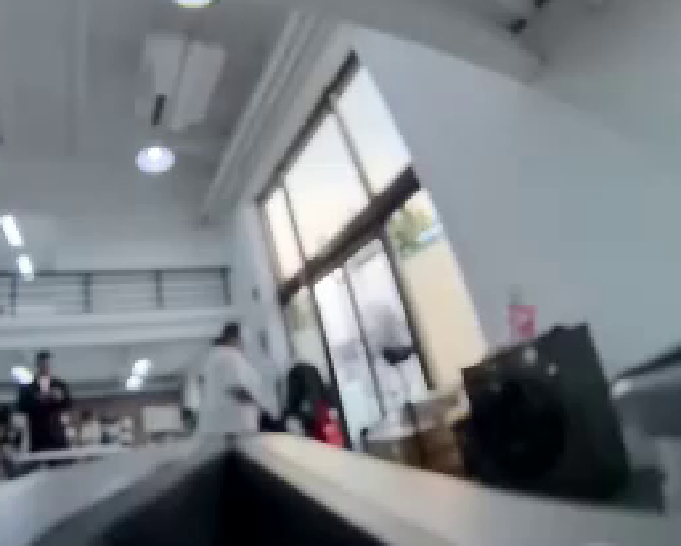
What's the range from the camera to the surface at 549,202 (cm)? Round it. Looks like 252 cm.
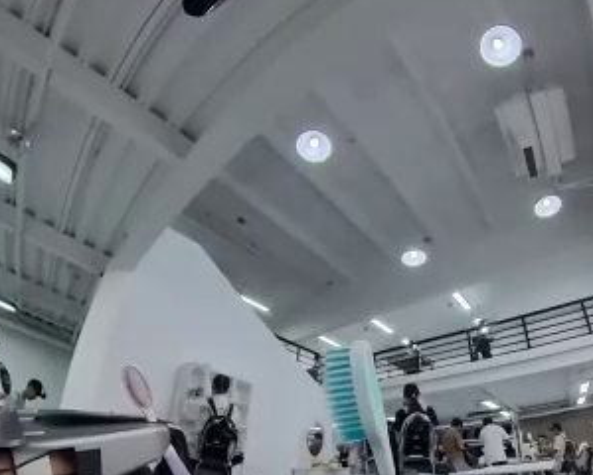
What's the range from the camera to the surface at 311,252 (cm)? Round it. Looks like 736 cm.
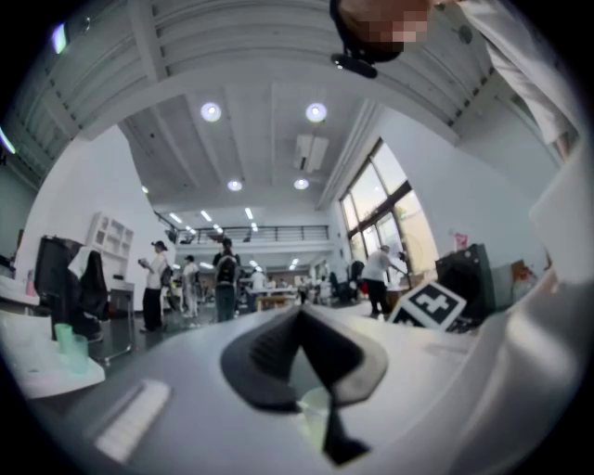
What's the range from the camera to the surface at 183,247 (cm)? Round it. Looks like 491 cm.
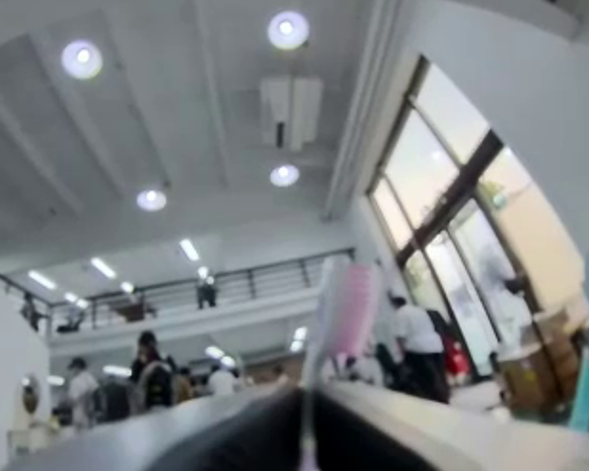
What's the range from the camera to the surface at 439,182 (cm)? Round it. Looks like 393 cm.
